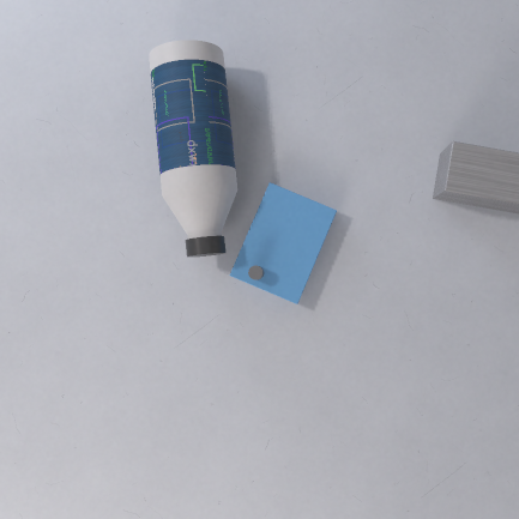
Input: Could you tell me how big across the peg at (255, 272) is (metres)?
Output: 0.011 meters
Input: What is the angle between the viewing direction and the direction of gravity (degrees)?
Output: 5°
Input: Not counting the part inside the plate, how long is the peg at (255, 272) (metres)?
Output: 0.014 meters
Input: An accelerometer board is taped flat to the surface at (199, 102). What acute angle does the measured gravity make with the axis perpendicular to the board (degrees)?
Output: 22°
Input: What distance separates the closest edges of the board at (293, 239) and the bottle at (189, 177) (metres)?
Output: 0.011 meters
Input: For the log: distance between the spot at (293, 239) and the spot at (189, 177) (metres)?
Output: 0.095 meters
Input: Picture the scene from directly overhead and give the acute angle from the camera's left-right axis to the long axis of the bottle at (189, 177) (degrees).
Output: 84°
